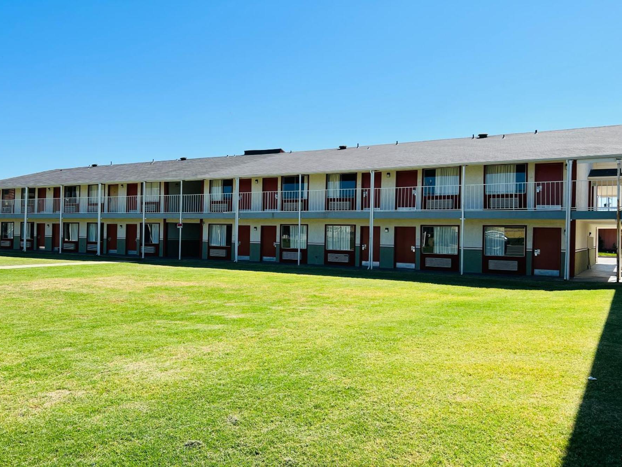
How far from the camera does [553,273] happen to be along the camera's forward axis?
19.3m

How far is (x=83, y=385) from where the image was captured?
4.89m

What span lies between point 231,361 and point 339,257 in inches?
729

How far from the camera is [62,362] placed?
5.66m

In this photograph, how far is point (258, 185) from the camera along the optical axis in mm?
26390

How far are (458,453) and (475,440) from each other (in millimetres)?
264

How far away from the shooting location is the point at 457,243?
2146 cm

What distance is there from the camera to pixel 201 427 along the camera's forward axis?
12.9ft

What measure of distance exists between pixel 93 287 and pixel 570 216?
16464mm

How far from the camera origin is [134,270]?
1868 cm

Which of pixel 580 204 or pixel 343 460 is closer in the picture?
pixel 343 460

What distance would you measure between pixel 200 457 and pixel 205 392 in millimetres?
1259

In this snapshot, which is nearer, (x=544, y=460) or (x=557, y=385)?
(x=544, y=460)

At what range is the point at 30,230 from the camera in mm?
35537

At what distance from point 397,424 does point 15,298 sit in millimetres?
9983

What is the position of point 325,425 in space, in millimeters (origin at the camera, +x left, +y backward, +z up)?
(-118, -3979, -1616)

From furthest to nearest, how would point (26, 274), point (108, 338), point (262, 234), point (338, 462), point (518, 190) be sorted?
point (262, 234) → point (518, 190) → point (26, 274) → point (108, 338) → point (338, 462)

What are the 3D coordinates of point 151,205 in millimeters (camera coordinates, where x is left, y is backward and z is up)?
(10234, -30208, 1795)

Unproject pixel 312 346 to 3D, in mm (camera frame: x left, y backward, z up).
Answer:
(-14, -6520, -1556)

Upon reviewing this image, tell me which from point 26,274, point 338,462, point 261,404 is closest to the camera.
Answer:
point 338,462

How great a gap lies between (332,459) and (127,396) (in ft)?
7.44

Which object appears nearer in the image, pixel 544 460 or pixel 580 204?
pixel 544 460

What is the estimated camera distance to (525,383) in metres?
5.01
